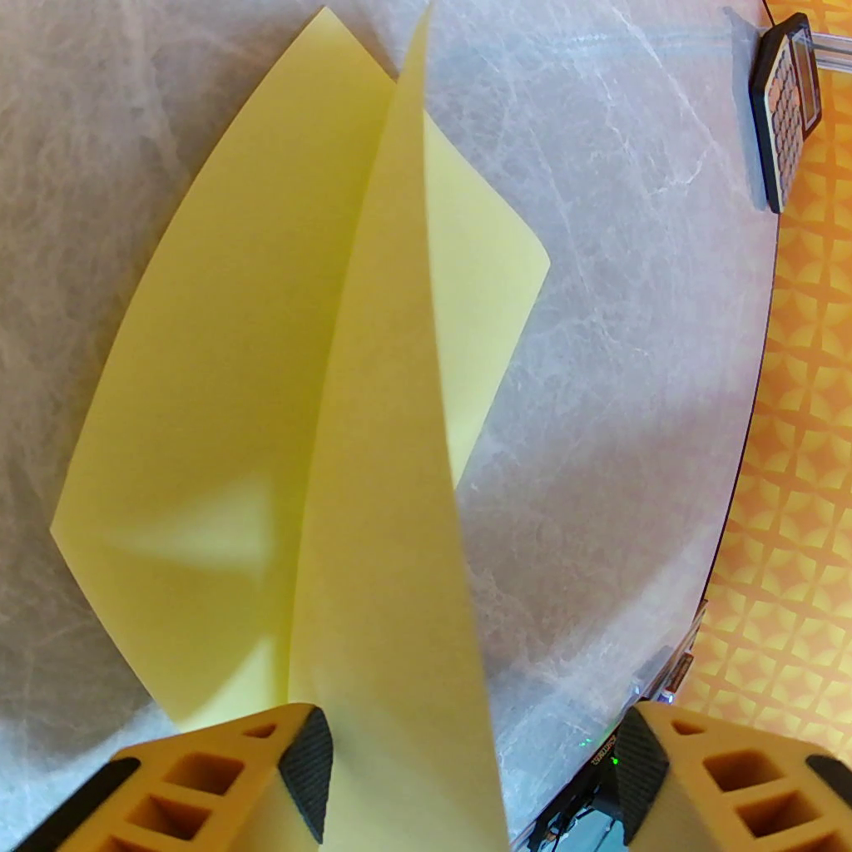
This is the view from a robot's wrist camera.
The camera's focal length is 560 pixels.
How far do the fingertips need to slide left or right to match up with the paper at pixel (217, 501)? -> left by 3.7 cm
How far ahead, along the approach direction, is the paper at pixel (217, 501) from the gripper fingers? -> 2.0 cm
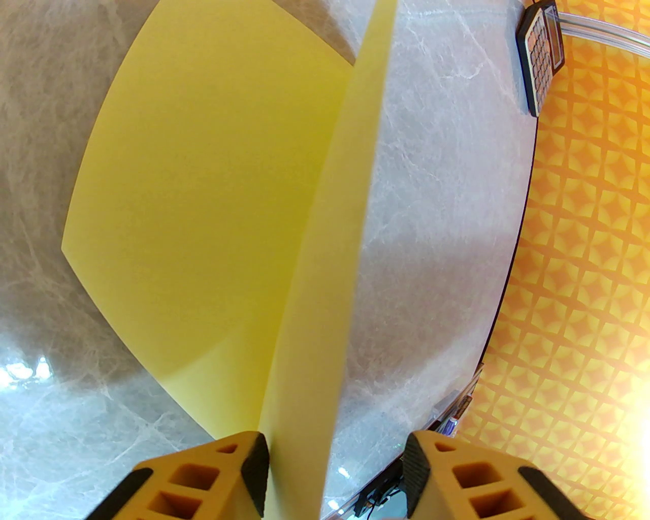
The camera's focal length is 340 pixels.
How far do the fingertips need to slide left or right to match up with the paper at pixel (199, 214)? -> left by 3.4 cm
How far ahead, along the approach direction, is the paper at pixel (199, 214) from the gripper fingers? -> 4.2 cm
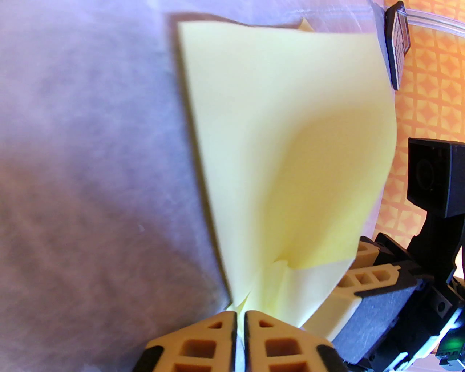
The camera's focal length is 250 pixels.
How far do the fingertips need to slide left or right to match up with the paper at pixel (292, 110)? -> right by 3.1 cm
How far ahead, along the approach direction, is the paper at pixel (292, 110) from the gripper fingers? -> 3.5 cm
